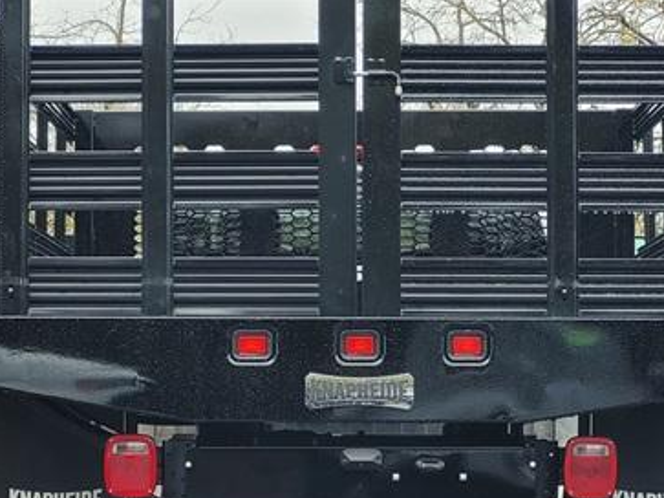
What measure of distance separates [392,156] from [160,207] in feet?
2.86

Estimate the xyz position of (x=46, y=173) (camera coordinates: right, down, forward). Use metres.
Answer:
(-1.06, -0.28, 6.83)

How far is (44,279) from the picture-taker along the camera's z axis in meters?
6.85

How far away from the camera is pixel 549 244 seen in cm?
675

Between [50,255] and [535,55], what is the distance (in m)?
2.06

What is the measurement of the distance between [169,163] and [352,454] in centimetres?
131

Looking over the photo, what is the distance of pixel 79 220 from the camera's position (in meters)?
8.19

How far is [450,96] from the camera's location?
6.83m

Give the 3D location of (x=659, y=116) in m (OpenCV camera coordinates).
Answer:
(1.46, -0.59, 8.22)

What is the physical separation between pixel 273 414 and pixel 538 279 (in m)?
1.10

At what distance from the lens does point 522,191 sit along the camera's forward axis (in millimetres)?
6756

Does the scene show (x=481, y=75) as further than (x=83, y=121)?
No

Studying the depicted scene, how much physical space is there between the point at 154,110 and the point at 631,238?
9.04ft

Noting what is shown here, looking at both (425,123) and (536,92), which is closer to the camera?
(536,92)

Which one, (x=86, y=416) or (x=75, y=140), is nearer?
(x=86, y=416)

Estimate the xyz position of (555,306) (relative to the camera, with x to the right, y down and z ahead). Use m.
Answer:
(0.82, 0.21, 6.78)

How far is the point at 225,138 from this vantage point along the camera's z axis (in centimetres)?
905

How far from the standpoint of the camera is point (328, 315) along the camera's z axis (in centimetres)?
673

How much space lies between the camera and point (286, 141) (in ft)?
30.3

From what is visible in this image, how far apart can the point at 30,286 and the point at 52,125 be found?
1560mm

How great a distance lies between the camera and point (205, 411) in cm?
675
